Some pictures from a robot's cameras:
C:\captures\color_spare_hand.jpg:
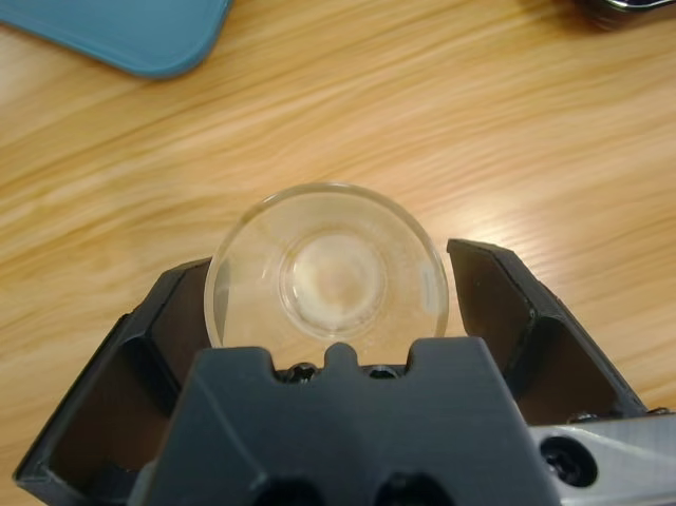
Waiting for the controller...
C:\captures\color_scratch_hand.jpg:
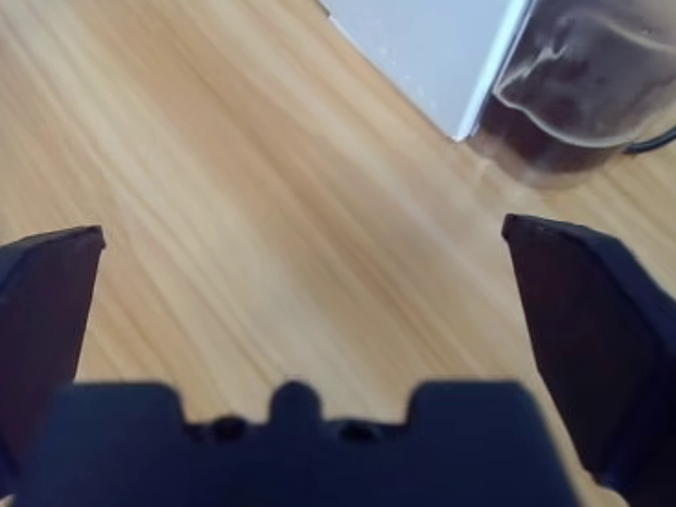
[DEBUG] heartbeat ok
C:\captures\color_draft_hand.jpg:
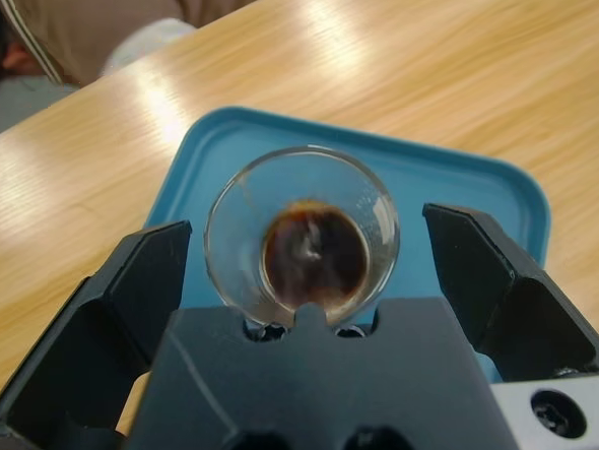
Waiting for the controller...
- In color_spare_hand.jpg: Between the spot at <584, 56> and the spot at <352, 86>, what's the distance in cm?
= 12.2
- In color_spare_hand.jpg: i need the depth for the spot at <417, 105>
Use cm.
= 16.3
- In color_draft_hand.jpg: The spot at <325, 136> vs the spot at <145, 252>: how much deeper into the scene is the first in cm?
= 12.3
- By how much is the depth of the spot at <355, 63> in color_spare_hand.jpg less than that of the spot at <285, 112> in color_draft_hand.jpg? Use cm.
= 6.5
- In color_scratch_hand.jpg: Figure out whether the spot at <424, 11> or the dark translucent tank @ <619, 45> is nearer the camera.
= dark translucent tank @ <619, 45>
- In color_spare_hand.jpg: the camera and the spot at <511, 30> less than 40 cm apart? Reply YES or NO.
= YES
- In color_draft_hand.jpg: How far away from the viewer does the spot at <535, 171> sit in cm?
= 18.4
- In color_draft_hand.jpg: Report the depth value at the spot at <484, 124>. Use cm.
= 19.9
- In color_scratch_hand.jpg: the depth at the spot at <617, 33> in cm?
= 20.8
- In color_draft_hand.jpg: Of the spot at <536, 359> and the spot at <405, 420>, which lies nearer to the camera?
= spot at <405, 420>
